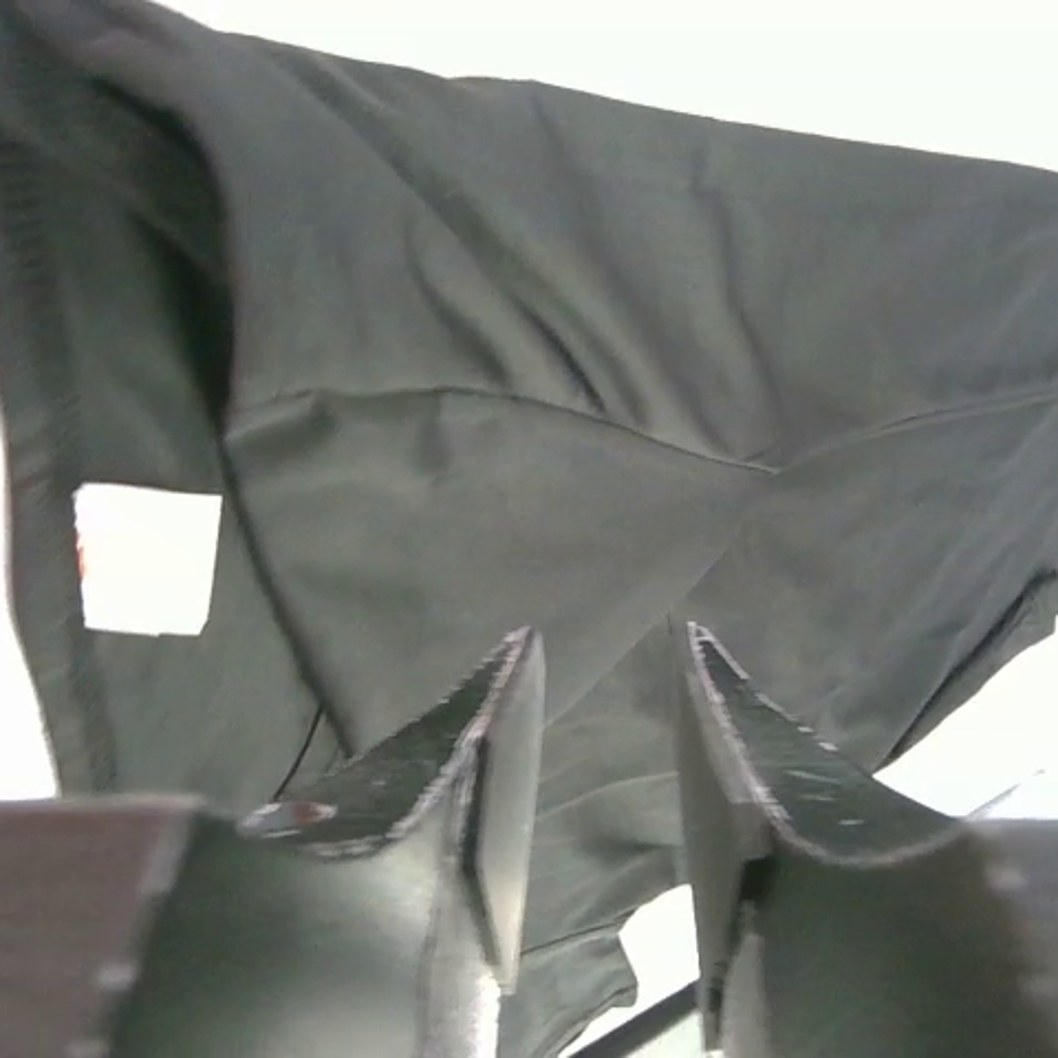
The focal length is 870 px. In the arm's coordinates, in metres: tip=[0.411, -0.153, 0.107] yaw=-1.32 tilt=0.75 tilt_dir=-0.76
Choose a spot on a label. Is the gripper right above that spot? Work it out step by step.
Label: at (146, 541)
Where the gripper would land: (369, 463)
Error right in the picture ≈ -0.053 m
Error up in the picture ≈ -0.002 m
Picture right, in the arm's axes = (cos(yaw), sin(yaw)) = (cos(-1.32), sin(-1.32)) = (0.248, -0.969)
Picture up, in the arm's axes = (-sin(yaw), cos(yaw)) = (0.969, 0.248)
Move = error right · picture right + error up · picture up = -0.053 · (0.248, -0.969) + (-0.002) · (0.969, 0.248) = (-0.015, 0.051) m
New position = tip + move = (0.411, -0.153) + (-0.015, 0.051) = (0.396, -0.102) m
Distance to move = √((-0.015)² + 0.051²) = 0.053 m
Lined up (within 0.02 m)? 0.053 ≥ 0.02, so no
